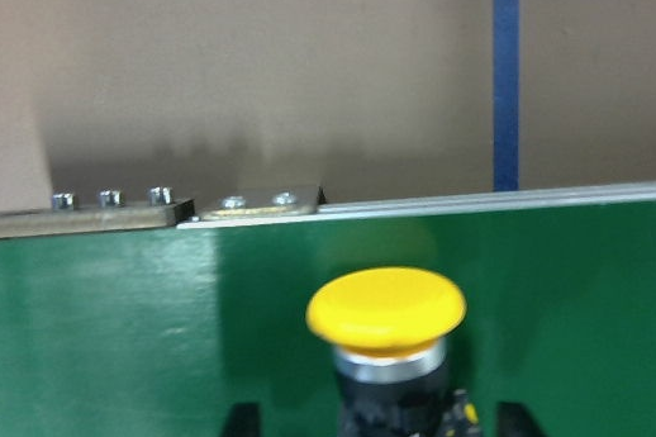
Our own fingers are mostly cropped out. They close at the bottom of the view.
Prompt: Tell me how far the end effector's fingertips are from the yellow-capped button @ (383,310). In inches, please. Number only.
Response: 1.4

